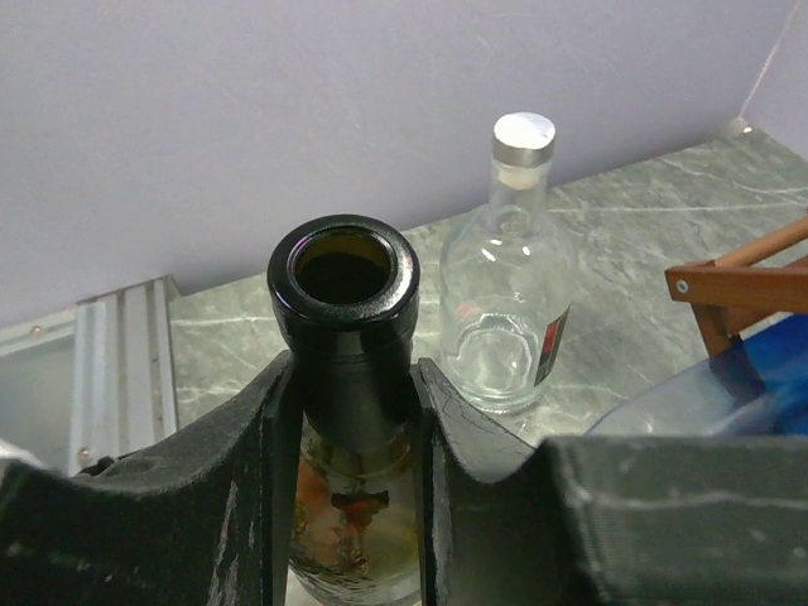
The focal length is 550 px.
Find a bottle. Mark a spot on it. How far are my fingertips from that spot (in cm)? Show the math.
Where the fingertips would meet: at (359, 369), depth ≈ 14.9 cm
Bottle: at (506, 287), depth ≈ 35.2 cm
Forward = object depth − fingertip depth = 35.2 − 14.9 = 20.3 cm
Right of the fingertips ≈ 8.6 cm
Down from the fingertips ≈ -2.7 cm
Total distance = √(forward² + right² + down²) = √(20.3² + 8.6² + (-2.7)²) = 22.2 cm
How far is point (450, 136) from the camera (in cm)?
55.3
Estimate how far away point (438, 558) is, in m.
0.092
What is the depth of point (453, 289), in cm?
37.3
